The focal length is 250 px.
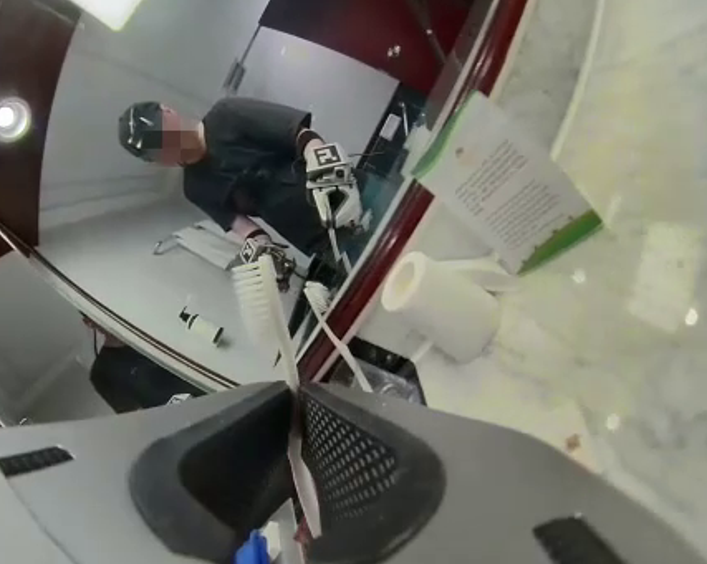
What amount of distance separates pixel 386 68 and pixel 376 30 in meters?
0.253

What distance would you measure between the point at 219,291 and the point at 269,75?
74.10 inches

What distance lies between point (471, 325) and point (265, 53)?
2.447 metres

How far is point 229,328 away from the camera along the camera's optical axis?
892 millimetres

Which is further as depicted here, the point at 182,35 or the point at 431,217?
the point at 182,35

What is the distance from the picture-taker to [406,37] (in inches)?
43.63

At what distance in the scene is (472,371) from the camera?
24.6 cm

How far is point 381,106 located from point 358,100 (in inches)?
8.27

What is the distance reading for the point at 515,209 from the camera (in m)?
0.201

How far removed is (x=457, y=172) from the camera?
20.6 cm

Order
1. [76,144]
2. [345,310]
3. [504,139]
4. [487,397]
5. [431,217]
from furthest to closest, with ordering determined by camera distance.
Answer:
[76,144] > [345,310] > [431,217] > [487,397] > [504,139]

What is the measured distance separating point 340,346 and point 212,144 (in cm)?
82.5

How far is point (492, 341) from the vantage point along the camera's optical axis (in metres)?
0.241

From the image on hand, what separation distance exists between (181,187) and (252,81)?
111.3cm

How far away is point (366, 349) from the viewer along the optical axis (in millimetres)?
334

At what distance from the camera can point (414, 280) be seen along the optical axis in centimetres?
22.8

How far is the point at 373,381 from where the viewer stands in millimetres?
289

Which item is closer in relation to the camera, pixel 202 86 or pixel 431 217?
pixel 431 217

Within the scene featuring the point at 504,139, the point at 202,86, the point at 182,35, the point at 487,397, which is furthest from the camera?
the point at 202,86

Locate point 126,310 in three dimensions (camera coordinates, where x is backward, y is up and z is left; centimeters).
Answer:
(-64.0, -11.8, 76.0)

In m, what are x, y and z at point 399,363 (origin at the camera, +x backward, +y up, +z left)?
(-0.348, -0.112, -0.065)

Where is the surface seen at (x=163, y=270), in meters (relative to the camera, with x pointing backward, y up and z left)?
(-0.900, 0.036, 0.829)

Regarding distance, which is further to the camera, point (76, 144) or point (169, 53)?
point (169, 53)
